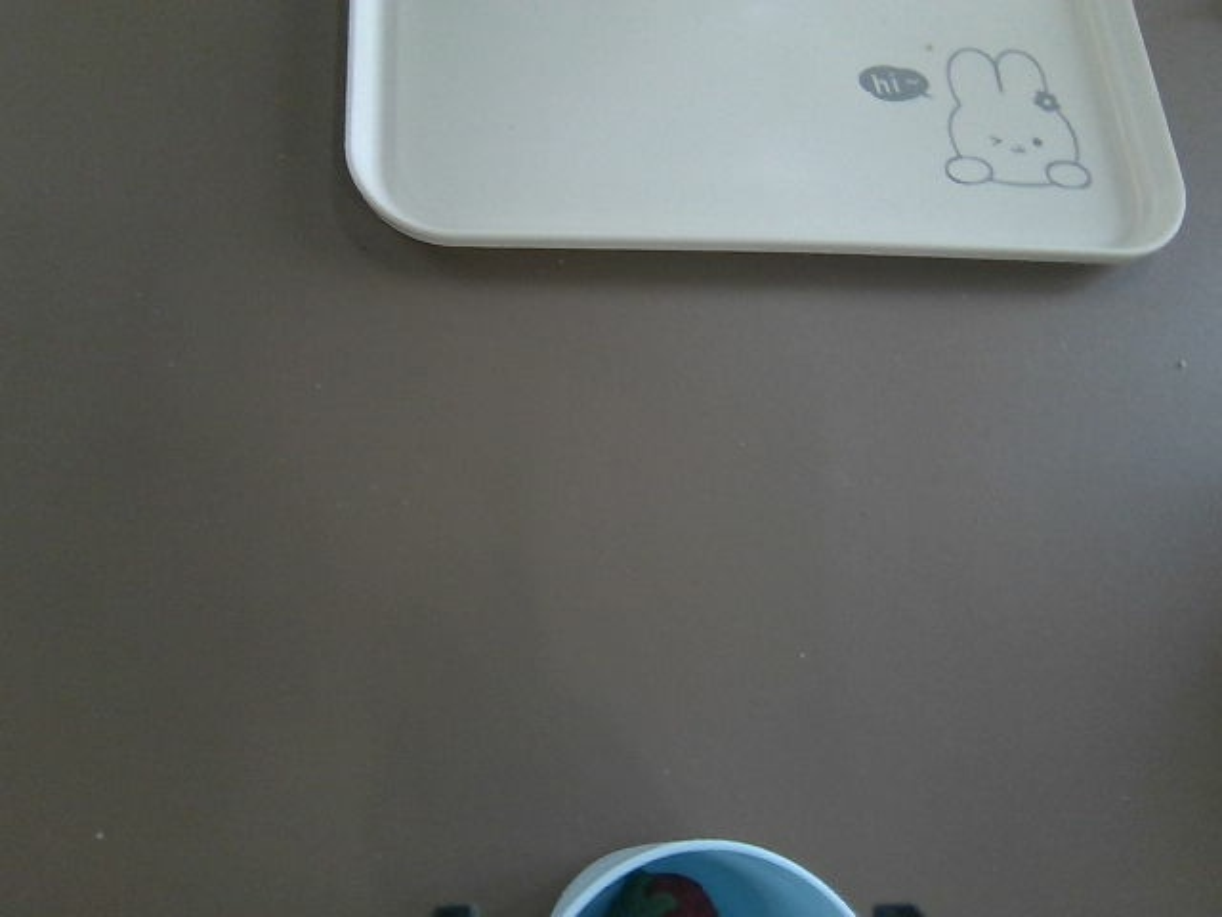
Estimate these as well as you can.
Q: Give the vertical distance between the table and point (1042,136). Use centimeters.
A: Point (1042,136) is 0.0 cm above the table.
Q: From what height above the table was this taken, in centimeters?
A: The camera is 27.1 cm above the table.
